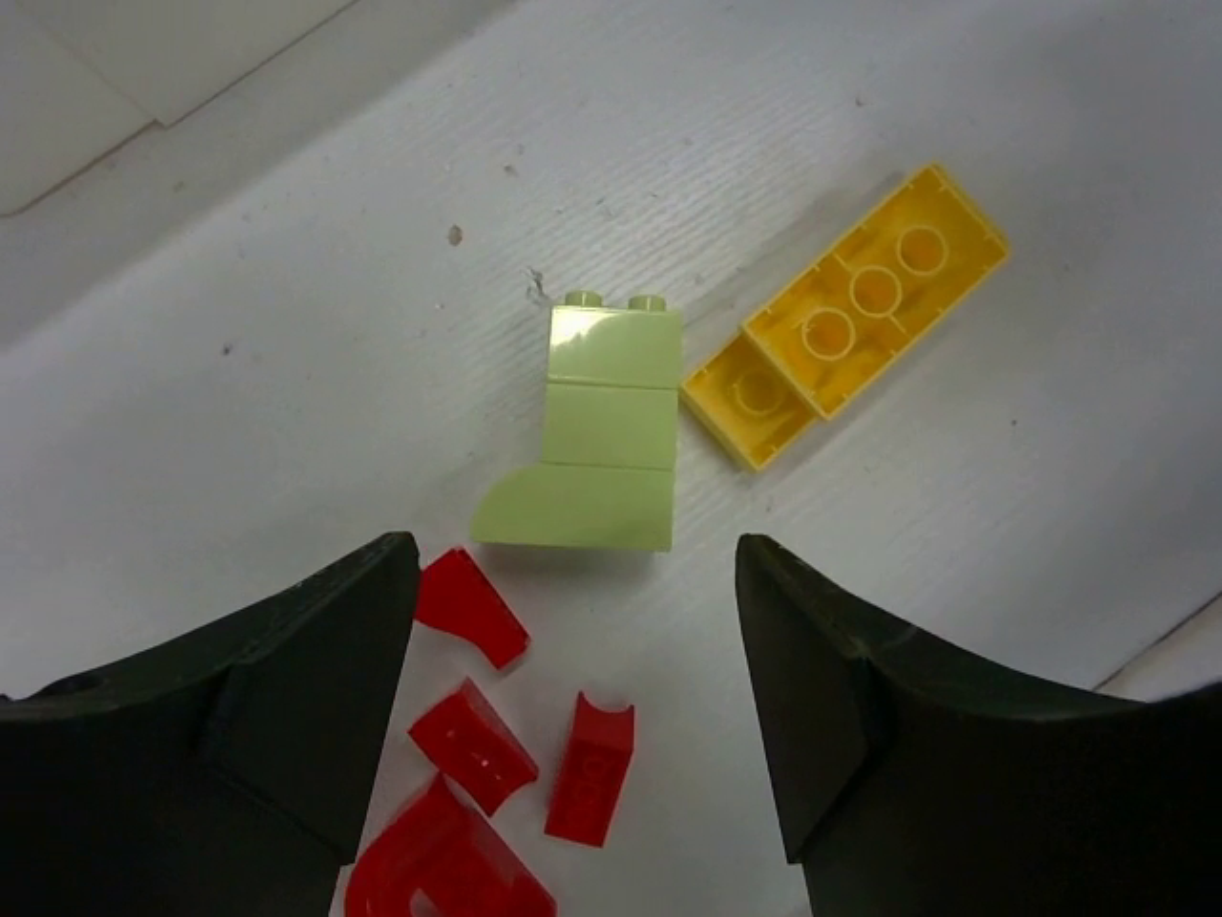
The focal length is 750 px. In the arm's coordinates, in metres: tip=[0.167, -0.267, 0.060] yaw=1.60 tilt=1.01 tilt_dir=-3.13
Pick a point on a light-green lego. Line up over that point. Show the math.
Light-green lego: at (600, 491)
Going straight down, the gripper lands at: (586, 552)
Gap right in the image ≈ 0.002 m
Gap up in the image ≈ 0.014 m
Image right, in the arm's axes = (cos(yaw), sin(yaw)) = (cos(1.60), sin(1.60)) = (-0.029, 1.000)
Image up, in the arm's axes = (-sin(yaw), cos(yaw)) = (-1.000, -0.029)
Move = gap right × image right + gap up × image up = 0.002 × (-0.029, 1.000) + 0.014 × (-1.000, -0.029) = (-0.014, 0.002) m
New position = tip + move = (0.167, -0.267) + (-0.014, 0.002) = (0.153, -0.265) m
Distance to move = √((-0.014)² + 0.002²) = 0.014 m
Lined up before moving (within 0.02 m)? 0.014 < 0.02, so yes
